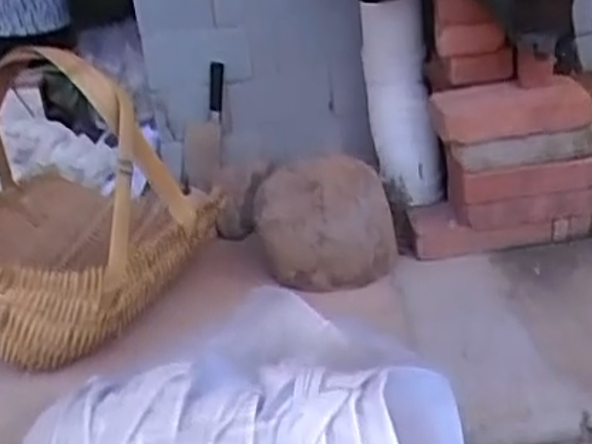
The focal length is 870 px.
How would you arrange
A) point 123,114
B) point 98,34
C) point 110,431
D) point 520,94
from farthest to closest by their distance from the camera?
point 98,34
point 520,94
point 123,114
point 110,431

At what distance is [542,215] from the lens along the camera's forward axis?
1539 mm

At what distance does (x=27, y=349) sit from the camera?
1.286m

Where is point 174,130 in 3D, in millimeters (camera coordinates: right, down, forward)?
(-249, -188, 1782)

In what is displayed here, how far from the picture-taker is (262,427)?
79.5cm

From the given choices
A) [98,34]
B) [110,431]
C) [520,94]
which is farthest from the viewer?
[98,34]

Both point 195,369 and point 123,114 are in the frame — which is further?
point 123,114

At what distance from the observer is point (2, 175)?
1485mm

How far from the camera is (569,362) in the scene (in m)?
1.335

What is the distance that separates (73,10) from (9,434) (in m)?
0.967

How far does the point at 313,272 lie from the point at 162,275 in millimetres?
252

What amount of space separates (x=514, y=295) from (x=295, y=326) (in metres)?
0.601

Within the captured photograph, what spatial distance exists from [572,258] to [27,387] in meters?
0.904

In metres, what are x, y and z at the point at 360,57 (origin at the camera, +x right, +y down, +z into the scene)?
(0.117, -0.296, 1.576)

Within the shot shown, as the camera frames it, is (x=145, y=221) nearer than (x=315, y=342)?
No

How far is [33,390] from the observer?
1.266 m

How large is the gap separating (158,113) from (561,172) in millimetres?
822

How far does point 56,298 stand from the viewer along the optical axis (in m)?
1.235

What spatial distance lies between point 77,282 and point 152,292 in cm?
13.1

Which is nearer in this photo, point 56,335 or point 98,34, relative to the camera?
point 56,335

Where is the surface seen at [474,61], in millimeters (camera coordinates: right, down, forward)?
(293, -263, 1436)

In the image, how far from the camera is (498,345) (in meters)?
1.316

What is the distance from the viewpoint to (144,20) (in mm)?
1697
